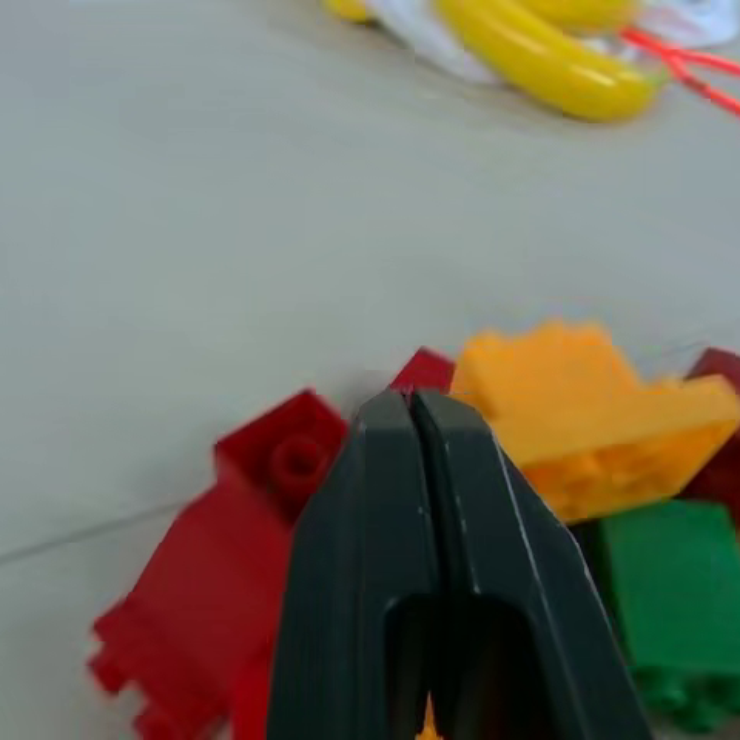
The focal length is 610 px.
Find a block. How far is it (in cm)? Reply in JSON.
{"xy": [603, 440], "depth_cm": 11.6}
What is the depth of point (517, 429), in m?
0.116
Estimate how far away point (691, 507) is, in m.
0.138
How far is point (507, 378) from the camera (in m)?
0.130
